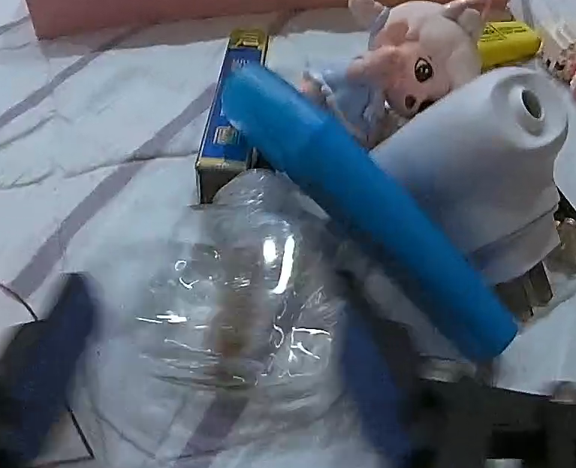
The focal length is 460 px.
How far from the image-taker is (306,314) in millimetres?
115

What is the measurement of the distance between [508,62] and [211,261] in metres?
0.176

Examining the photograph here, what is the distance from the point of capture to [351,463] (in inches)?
3.76

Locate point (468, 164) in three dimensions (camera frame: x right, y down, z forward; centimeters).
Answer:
(4.5, -1.5, 10.7)

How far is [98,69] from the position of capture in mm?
170

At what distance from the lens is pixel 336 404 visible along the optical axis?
10.4 centimetres

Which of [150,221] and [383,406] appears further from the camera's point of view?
[150,221]

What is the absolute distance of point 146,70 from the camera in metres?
0.172

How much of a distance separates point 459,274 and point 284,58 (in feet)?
0.404

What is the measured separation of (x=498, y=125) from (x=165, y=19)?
166 millimetres

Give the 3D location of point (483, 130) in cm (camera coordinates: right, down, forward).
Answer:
(4.8, -2.3, 10.2)

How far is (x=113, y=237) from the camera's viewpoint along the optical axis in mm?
125

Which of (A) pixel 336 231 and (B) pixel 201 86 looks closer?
(A) pixel 336 231

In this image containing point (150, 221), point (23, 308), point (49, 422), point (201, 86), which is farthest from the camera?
point (201, 86)

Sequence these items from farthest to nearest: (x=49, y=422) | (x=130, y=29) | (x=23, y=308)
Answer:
1. (x=130, y=29)
2. (x=23, y=308)
3. (x=49, y=422)

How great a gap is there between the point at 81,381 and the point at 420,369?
0.249ft

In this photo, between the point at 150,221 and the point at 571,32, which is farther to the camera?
the point at 571,32

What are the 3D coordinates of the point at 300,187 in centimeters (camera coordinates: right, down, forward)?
(0.3, -1.2, 11.9)

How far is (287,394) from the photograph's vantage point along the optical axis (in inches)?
4.10

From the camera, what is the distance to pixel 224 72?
0.153m

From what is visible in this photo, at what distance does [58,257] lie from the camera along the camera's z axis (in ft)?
0.388

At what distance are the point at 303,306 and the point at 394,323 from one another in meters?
0.026

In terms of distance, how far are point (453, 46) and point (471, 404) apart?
0.105 metres
